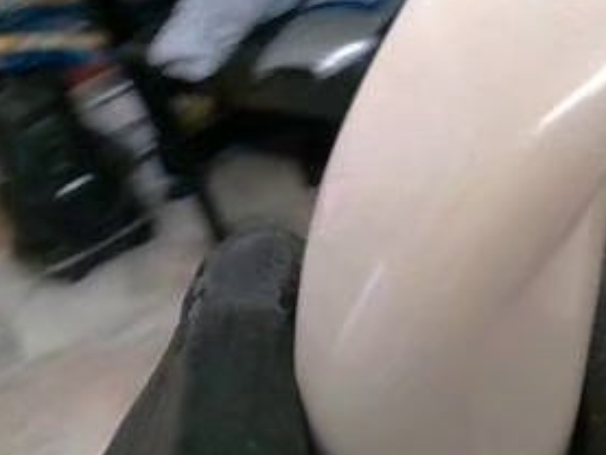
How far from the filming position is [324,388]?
62 mm

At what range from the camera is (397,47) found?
6.4cm

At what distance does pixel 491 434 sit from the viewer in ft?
0.20

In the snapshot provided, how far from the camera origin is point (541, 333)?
5.8cm

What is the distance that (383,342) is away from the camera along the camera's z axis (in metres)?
0.06

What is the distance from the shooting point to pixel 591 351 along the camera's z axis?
67mm

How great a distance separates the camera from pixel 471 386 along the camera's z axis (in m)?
0.06

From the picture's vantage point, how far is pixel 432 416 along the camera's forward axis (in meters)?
0.06

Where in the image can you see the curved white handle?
(482, 158)
